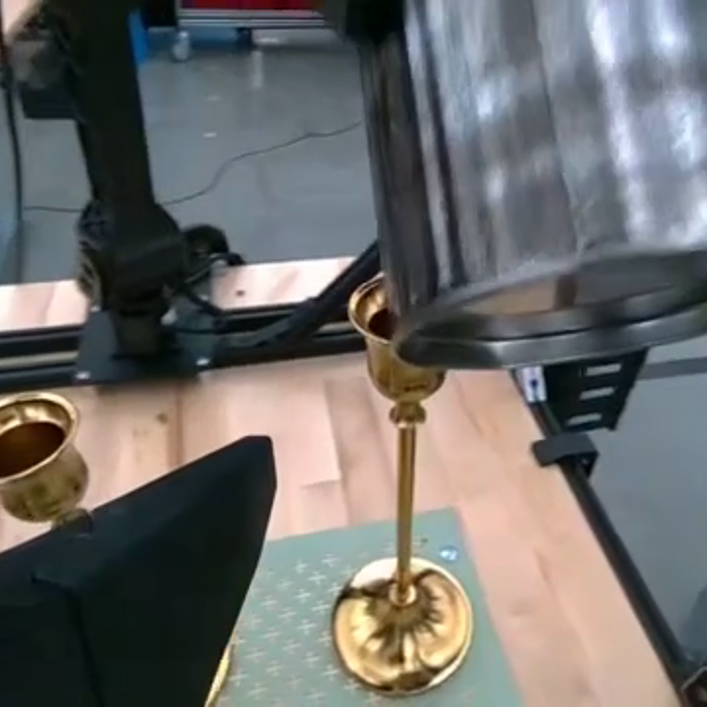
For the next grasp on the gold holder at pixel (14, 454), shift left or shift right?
Hmm, left.

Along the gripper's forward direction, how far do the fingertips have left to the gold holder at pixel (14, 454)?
About 2.5 inches along the axis.

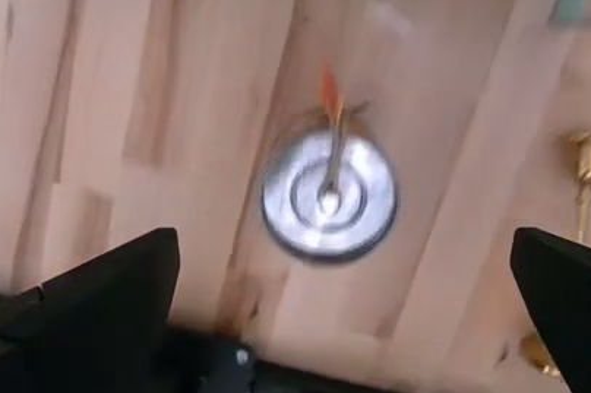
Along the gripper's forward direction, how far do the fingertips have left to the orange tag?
About 9.0 inches along the axis.

